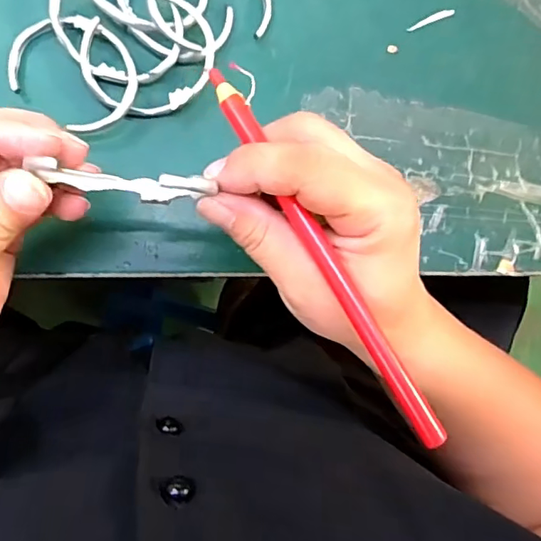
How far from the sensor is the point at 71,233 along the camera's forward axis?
27.7 centimetres

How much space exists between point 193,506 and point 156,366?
0.336ft

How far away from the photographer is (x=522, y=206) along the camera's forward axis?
1.004 ft

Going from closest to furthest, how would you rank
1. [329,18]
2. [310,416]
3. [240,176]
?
[240,176], [310,416], [329,18]

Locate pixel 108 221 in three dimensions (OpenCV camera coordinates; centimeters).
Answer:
(-8.7, -2.7, 28.0)

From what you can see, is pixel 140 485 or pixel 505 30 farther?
pixel 505 30

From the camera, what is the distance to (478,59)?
305mm

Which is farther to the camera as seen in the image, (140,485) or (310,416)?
(310,416)

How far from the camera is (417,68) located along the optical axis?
300mm

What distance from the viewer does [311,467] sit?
21.9 centimetres

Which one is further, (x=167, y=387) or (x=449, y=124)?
(x=449, y=124)

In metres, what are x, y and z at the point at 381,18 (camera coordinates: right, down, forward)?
(0.063, -0.144, 0.299)

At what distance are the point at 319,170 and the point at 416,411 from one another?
0.10 meters

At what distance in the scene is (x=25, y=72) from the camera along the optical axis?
10.70 inches

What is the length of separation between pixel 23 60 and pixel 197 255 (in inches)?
5.33

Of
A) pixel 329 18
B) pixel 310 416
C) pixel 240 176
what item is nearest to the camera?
pixel 240 176

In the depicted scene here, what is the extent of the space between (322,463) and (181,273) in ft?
0.40

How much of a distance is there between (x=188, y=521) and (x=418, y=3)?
293mm

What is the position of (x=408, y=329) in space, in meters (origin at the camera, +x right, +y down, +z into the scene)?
(0.060, 0.025, 0.226)

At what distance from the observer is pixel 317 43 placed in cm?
29.4

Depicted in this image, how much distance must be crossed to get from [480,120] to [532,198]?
0.06 m

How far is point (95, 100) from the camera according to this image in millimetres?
274

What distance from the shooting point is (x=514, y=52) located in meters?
0.31
